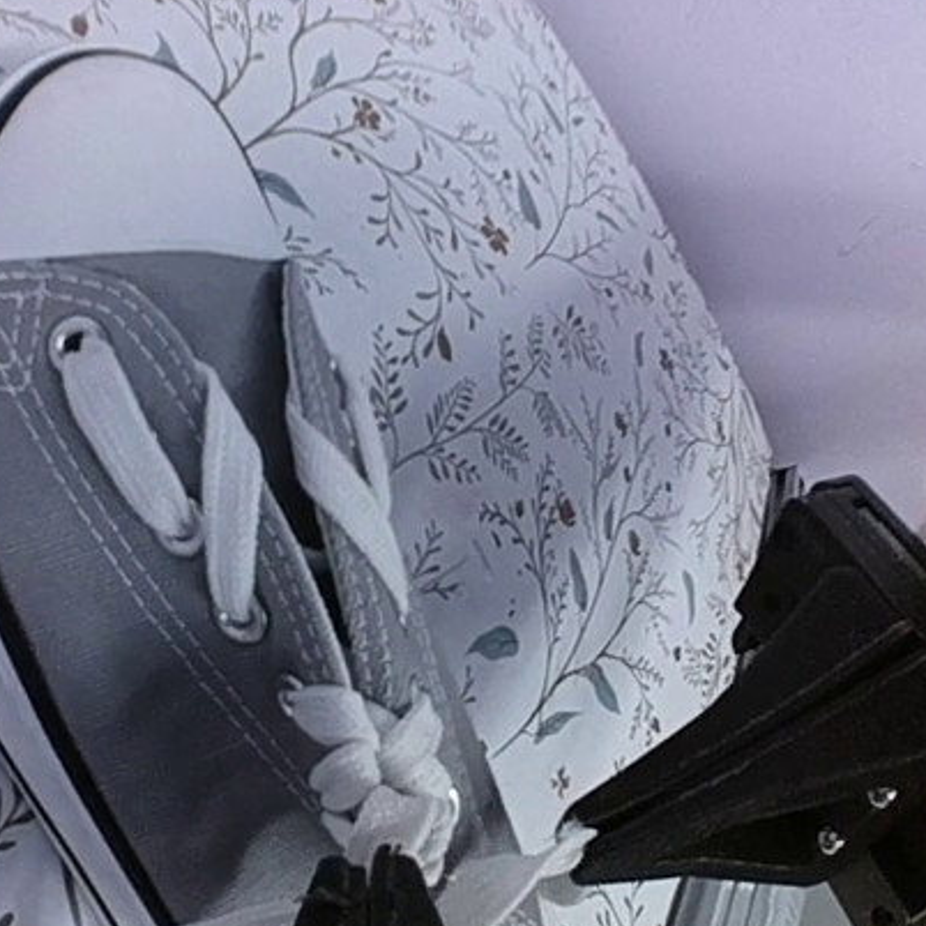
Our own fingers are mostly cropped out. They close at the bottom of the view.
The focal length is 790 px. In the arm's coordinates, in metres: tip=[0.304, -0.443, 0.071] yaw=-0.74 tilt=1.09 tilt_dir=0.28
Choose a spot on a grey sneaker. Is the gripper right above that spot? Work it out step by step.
Grey sneaker: at (134, 482)
Going straight down, the gripper lands at: (219, 868)
Offset right in the image: about -0.026 m
Offset up in the image: about 0.056 m
Image right, in the arm's axes = (cos(yaw), sin(yaw)) = (cos(-0.74), sin(-0.74)) = (0.738, -0.674)
Image up, in the arm's axes = (-sin(yaw), cos(yaw)) = (0.674, 0.738)
Move = offset right * image right + offset up * image up = -0.026 * (0.738, -0.674) + 0.056 * (0.674, 0.738) = (0.019, 0.059) m
New position = tip + move = (0.304, -0.443) + (0.019, 0.059) = (0.323, -0.384) m
Length of the move = sqrt(0.019^2 + 0.059^2) = 0.062 m
Lined up (within 0.02 m)? 0.062 >= 0.02, so no
